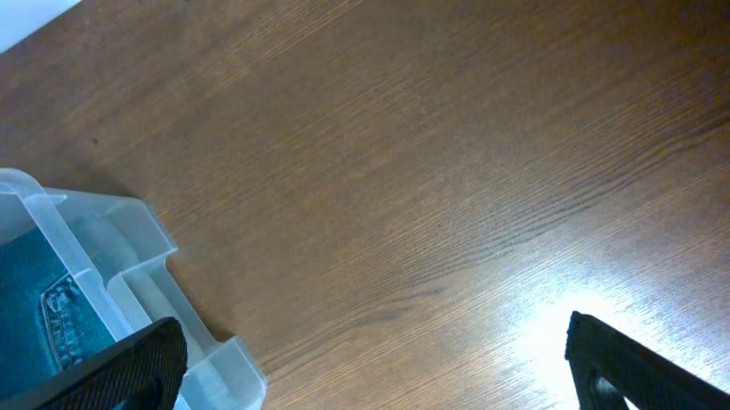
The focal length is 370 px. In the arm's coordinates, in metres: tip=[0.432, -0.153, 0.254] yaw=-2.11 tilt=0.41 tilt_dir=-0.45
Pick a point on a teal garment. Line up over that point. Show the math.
Teal garment: pixel (54, 331)
Spot straight below the gripper: (374, 235)
Gap right in the image ≈ -0.239 m
Gap up in the image ≈ -0.066 m
Image right, in the arm's axes = (cos(yaw), sin(yaw)) = (cos(-2.11), sin(-2.11)) = (-0.513, -0.858)
Image up, in the arm's axes = (-sin(yaw), cos(yaw)) = (0.858, -0.513)
Move = gap right × image right + gap up × image up = -0.239 × (-0.513, -0.858) + (-0.066) × (0.858, -0.513) = (0.066, 0.239) m
Goal = tip + move = (0.432, -0.153) + (0.066, 0.239) = (0.498, 0.086) m
Distance to move = √(0.066² + 0.239²) = 0.248 m
Lined up before moving (within 0.02 m)? 0.248 ≥ 0.02, so no
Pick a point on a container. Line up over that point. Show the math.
Container: pixel (105, 234)
Spot straight below the gripper: (374, 235)
Gap right in the image ≈ -0.222 m
Gap up in the image ≈ 0.006 m
Image right, in the arm's axes = (cos(yaw), sin(yaw)) = (cos(-2.11), sin(-2.11)) = (-0.513, -0.858)
Image up, in the arm's axes = (-sin(yaw), cos(yaw)) = (0.858, -0.513)
Move = gap right × image right + gap up × image up = -0.222 × (-0.513, -0.858) + 0.006 × (0.858, -0.513) = (0.119, 0.187) m
Goal = tip + move = (0.432, -0.153) + (0.119, 0.187) = (0.551, 0.034) m
Distance to move = √(0.119² + 0.187²) = 0.222 m
Lined up before moving (within 0.02 m)? 0.222 ≥ 0.02, so no
